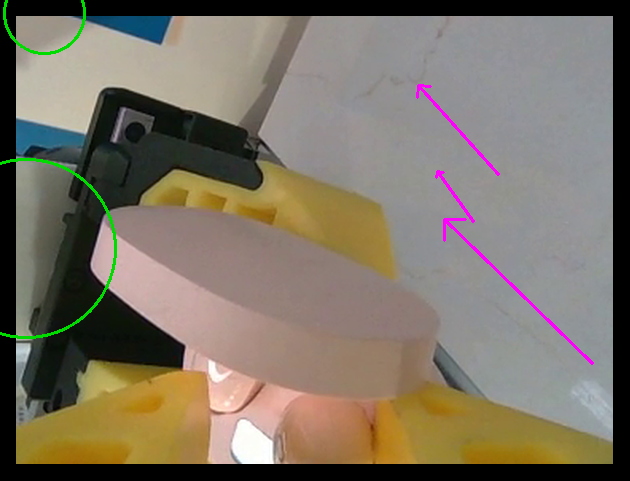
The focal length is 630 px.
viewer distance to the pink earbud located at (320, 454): 3.5 inches
